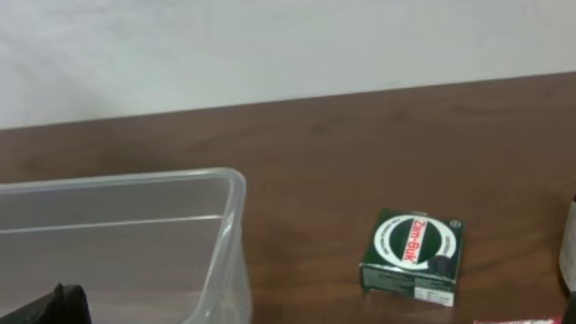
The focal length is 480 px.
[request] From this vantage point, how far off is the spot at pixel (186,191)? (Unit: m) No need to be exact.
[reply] Somewhere near 0.30 meters.
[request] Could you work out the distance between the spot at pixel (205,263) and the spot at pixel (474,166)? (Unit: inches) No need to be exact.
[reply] I get 10 inches.
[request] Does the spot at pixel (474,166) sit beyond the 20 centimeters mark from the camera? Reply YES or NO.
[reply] YES
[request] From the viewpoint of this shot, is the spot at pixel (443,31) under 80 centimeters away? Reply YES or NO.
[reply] YES
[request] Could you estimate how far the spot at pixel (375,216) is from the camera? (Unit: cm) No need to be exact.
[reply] It's roughly 39 centimeters from the lens.
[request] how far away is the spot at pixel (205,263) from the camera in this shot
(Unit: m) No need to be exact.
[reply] Maybe 0.33 meters.
